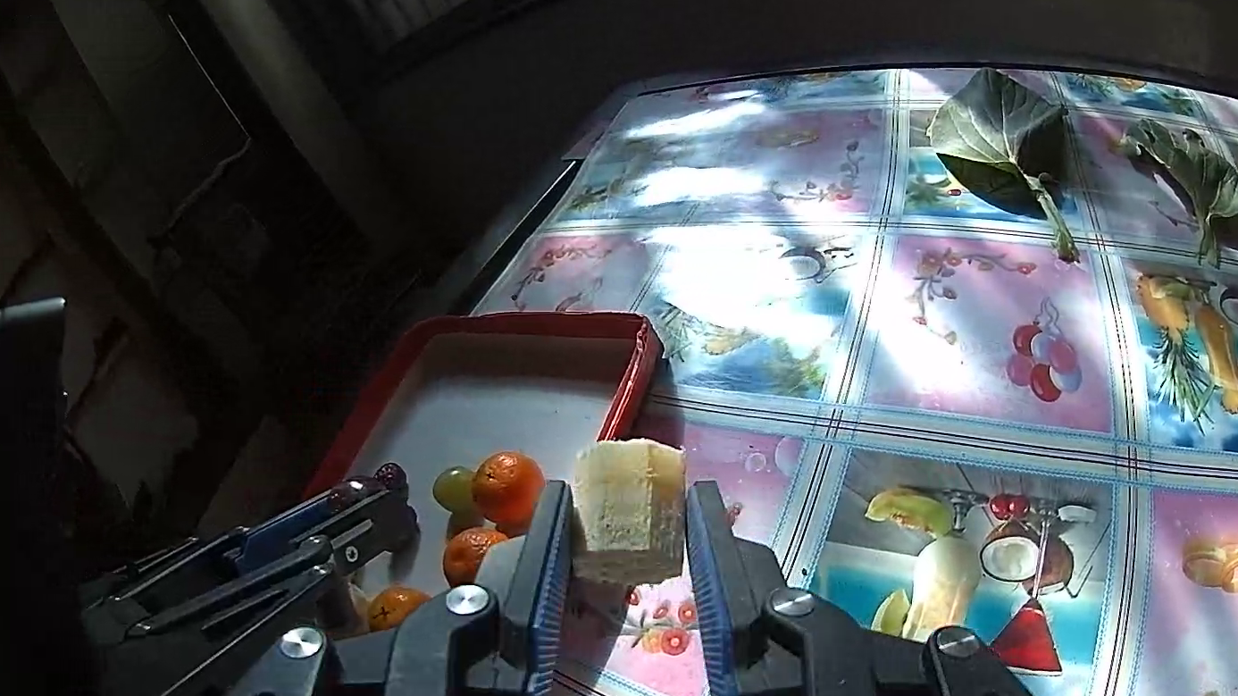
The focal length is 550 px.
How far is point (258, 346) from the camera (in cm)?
140.6
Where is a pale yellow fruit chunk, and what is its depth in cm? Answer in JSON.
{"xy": [630, 523], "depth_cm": 11.4}
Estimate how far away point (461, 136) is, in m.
1.648
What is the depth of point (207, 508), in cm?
125.2
